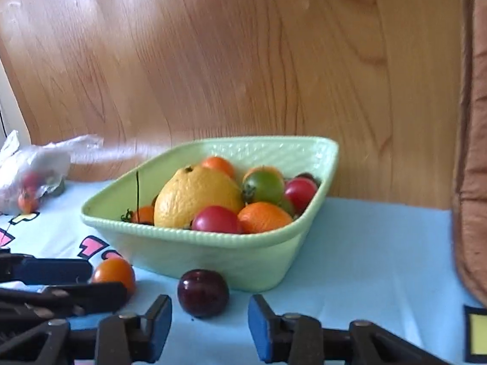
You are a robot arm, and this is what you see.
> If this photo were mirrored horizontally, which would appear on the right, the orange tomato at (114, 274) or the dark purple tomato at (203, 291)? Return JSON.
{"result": "the orange tomato"}
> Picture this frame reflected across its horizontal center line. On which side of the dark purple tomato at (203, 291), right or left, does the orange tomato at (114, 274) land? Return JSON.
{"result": "left"}
